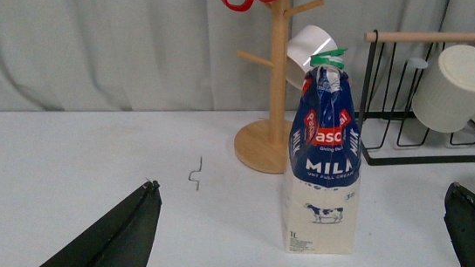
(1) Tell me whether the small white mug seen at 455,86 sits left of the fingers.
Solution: no
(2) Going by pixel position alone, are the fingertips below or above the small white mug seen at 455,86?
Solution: below
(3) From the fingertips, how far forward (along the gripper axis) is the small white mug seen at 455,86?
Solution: 30 cm
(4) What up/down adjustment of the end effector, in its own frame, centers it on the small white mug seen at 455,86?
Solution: 11 cm down
